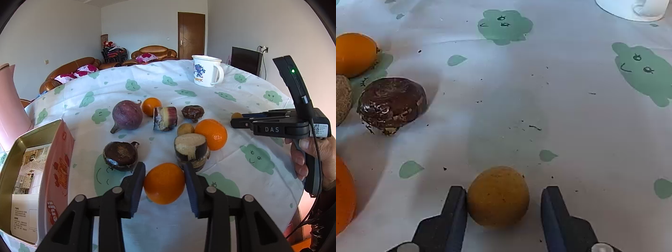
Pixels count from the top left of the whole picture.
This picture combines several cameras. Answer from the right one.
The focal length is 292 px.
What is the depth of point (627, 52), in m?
0.200
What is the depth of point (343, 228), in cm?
11.4
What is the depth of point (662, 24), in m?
0.228
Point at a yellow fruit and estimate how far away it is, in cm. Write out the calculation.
Pixel: (499, 196)
Endpoints: (467, 197), (529, 197)
Apparent size = 529 - 467 = 62 px
Actual size ≈ 2.5 cm
Distance = focal length · actual size / apparent size = 292 · 2.5 / 62 = 11.8 cm
